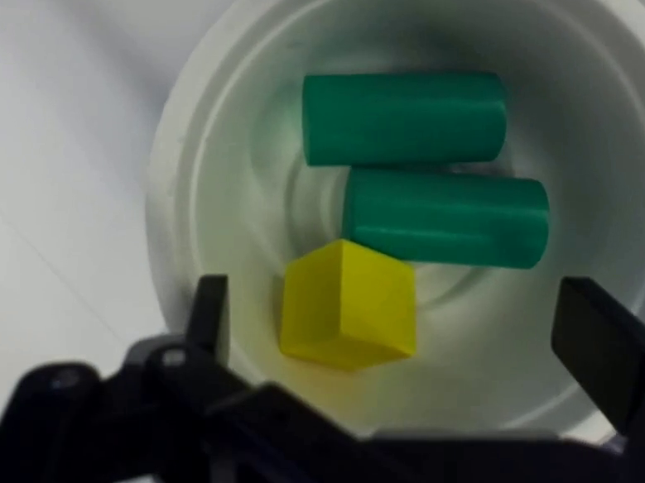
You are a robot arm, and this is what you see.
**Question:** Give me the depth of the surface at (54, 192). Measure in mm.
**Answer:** Roughly 211 mm

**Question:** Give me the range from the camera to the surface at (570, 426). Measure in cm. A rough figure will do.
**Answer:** Roughly 18 cm

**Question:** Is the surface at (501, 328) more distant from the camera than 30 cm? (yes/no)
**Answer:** No

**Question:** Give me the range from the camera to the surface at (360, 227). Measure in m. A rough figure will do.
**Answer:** Roughly 0.19 m

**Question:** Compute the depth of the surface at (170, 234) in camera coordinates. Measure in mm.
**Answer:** Roughly 165 mm

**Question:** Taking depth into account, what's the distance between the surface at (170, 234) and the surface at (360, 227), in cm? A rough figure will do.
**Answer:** Roughly 6 cm

